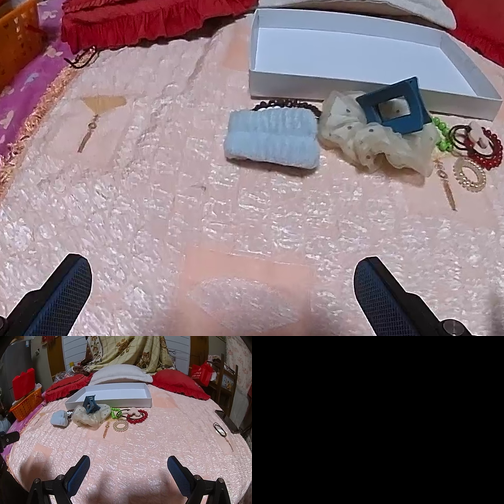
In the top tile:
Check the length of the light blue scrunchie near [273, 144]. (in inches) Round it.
3 inches.
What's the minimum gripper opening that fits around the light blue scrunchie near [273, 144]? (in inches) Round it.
2 inches.
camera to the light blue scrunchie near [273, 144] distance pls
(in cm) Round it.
26 centimeters.
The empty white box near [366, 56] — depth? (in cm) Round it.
40 centimeters.
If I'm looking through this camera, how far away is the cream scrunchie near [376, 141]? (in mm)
246 millimeters.
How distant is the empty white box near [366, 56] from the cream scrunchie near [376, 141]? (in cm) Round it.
22 centimeters.
